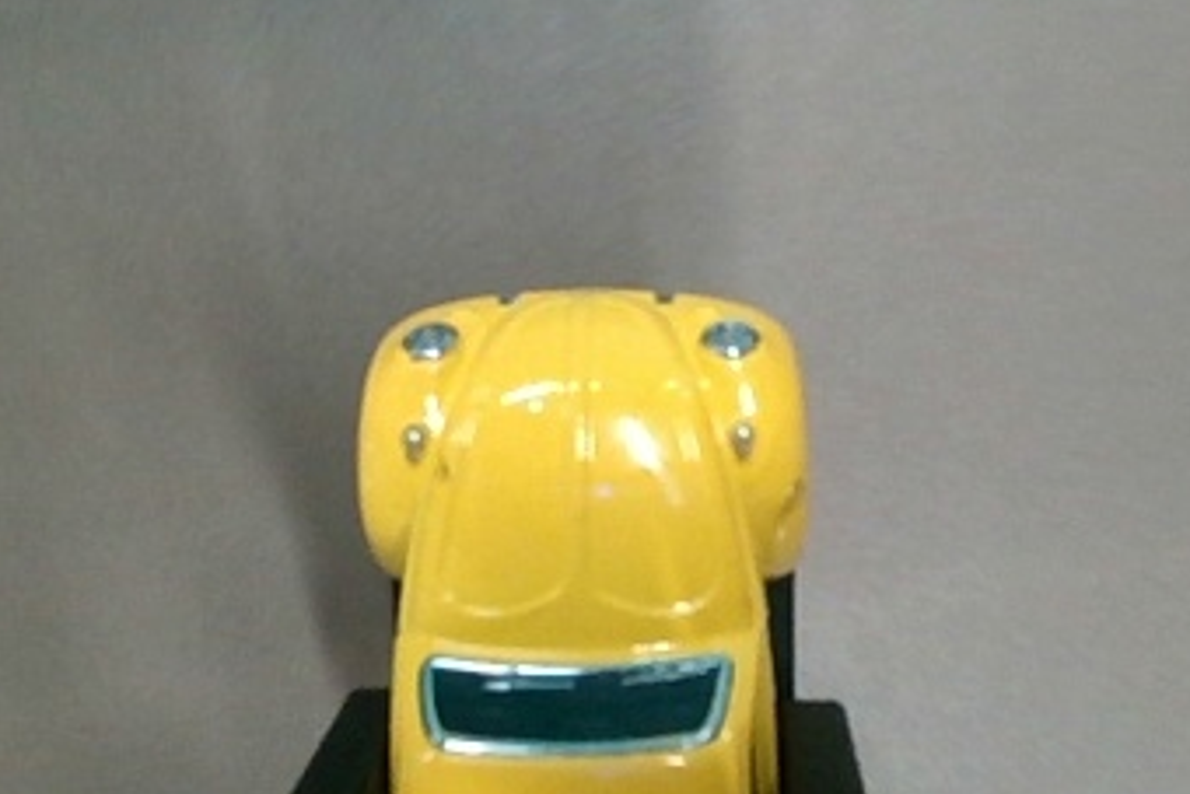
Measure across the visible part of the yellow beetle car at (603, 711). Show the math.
Actual size ≈ 3.8 cm
Edges: (390, 711), (775, 711)
Size in pixels = 775 - 390 = 385 px
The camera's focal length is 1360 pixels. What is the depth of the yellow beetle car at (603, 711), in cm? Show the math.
Depth = focal length · actual size / size in pixels = 1360 · 3.8 / 385 = 13.4 cm
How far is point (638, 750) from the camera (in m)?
0.129
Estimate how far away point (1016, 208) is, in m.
0.204
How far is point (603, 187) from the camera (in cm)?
19.6
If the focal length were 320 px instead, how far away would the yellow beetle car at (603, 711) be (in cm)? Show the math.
Depth = focal length · actual size / size in pixels = 320 · 3.8 / 385 = 3.2 cm
